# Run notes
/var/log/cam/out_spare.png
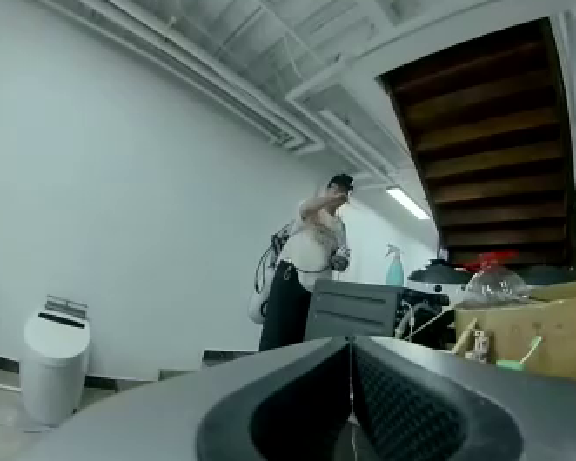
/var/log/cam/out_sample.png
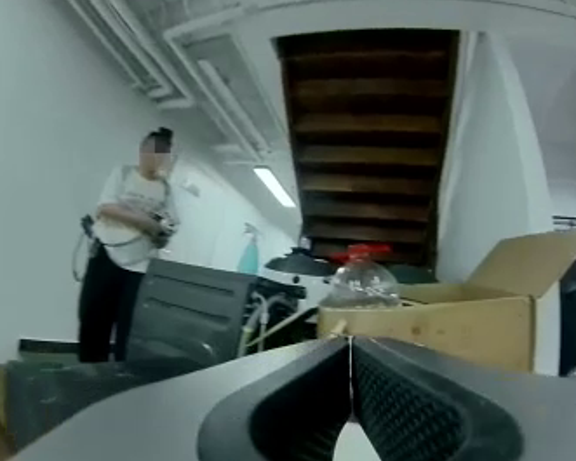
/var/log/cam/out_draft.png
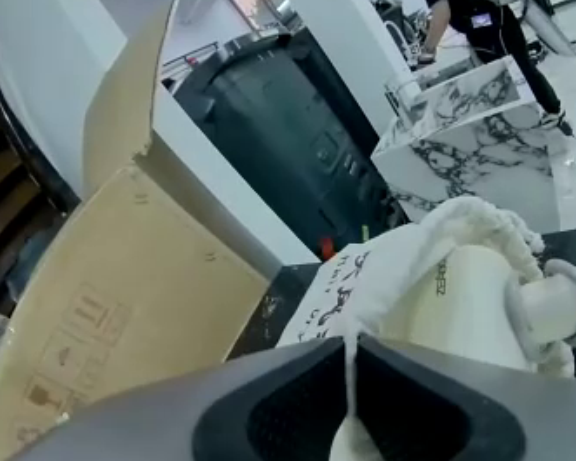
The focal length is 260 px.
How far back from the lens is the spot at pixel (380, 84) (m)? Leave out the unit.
1.01
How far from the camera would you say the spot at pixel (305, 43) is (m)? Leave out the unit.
1.13
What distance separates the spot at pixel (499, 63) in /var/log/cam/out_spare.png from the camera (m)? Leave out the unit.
1.20
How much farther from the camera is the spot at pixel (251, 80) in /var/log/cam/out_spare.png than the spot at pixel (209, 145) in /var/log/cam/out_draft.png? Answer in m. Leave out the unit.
1.80
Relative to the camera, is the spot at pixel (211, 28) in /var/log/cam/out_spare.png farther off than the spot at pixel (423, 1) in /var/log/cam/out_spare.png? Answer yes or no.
Yes
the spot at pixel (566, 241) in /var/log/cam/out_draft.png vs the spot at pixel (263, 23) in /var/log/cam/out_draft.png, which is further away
spot at pixel (263, 23) in /var/log/cam/out_draft.png
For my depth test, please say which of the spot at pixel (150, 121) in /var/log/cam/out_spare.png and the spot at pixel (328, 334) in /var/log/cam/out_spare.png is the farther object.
spot at pixel (150, 121) in /var/log/cam/out_spare.png
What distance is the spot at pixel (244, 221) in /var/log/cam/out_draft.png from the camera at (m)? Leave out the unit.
0.70
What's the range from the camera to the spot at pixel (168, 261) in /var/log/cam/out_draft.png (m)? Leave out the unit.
0.35
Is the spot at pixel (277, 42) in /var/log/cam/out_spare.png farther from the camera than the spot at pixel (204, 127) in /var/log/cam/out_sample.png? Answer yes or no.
No
